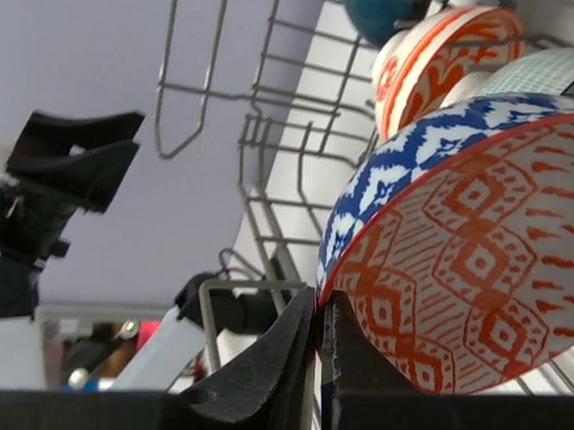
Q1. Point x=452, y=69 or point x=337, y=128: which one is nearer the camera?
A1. point x=452, y=69

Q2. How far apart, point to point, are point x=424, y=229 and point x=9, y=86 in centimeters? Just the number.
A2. 78.1

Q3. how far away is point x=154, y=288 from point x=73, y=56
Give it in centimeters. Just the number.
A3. 47.2

